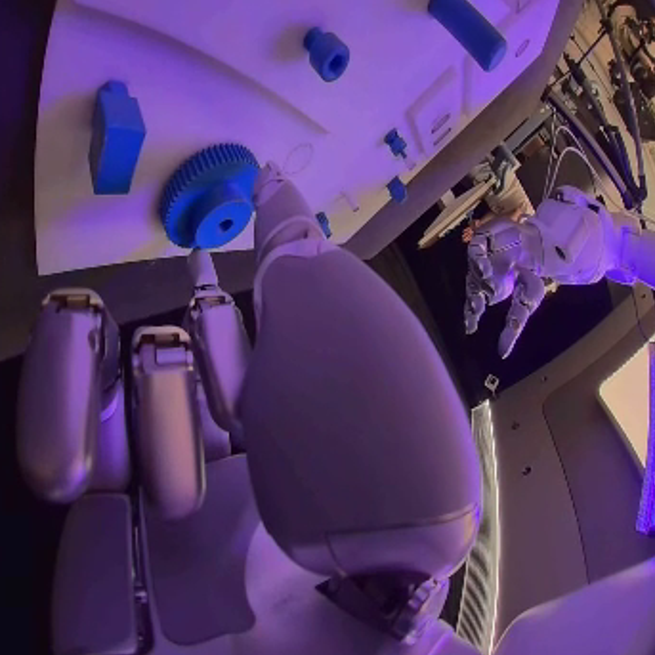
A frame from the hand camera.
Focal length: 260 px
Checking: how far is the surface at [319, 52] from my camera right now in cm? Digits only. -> 7.7
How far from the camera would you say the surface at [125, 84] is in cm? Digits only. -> 5.3
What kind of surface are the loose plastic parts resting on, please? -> A smooth, pale panel
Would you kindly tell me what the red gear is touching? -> The gear is blue, not red; robot fingertips touch it
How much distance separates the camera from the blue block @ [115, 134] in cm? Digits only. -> 4.8
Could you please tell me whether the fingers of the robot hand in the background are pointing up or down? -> The fingers of the background robot hand are pointing downwards.
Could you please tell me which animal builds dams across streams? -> The beaver
